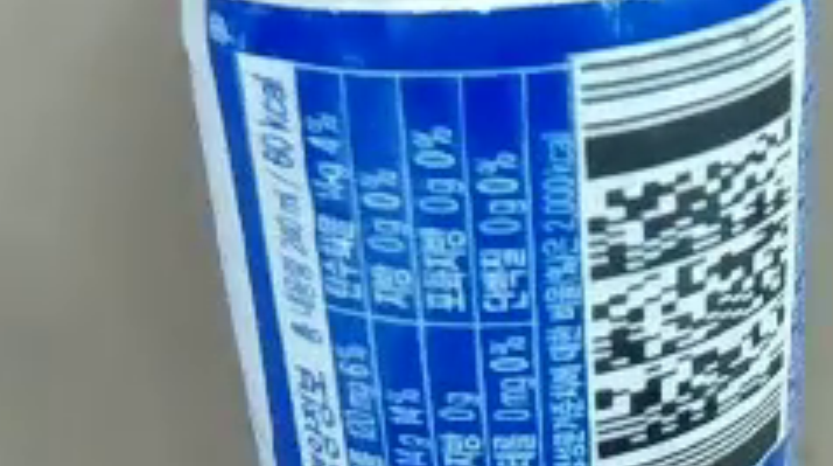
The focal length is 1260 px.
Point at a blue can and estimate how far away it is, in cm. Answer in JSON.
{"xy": [516, 390], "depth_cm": 9.4}
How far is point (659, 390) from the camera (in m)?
0.10
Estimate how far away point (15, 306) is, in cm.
14.8
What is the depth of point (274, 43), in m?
0.09
